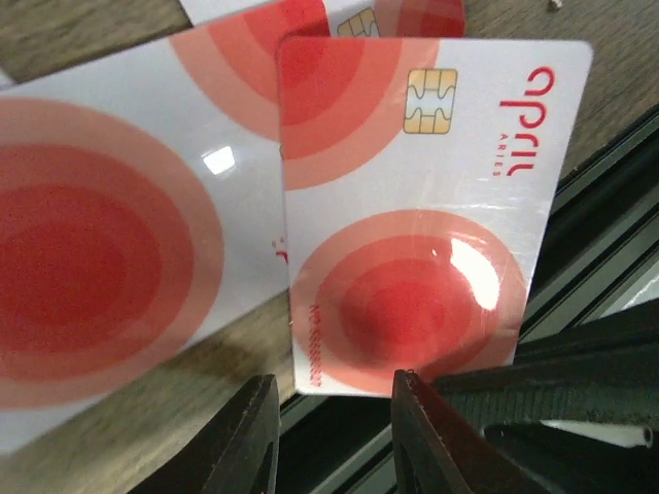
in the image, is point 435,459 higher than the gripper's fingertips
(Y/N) N
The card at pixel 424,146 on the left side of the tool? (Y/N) N
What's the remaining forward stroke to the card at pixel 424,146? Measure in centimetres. About 0.8 centimetres
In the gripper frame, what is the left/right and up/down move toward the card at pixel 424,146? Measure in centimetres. 1.7 centimetres right / 5.7 centimetres up
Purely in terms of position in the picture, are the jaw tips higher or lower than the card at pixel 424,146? Lower
